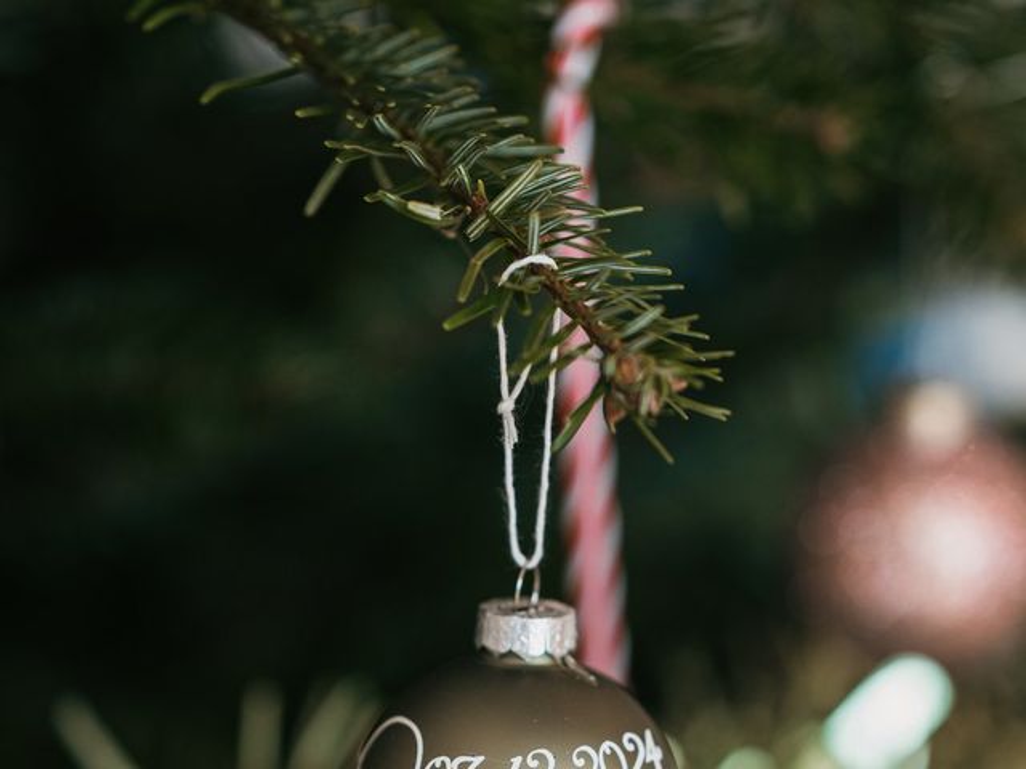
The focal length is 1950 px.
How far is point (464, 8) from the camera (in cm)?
45.5
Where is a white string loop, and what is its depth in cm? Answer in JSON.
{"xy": [512, 426], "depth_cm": 34.5}
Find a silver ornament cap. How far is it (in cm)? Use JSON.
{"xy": [526, 628], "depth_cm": 35.7}
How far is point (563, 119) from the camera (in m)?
0.453
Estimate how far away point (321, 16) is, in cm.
38.1
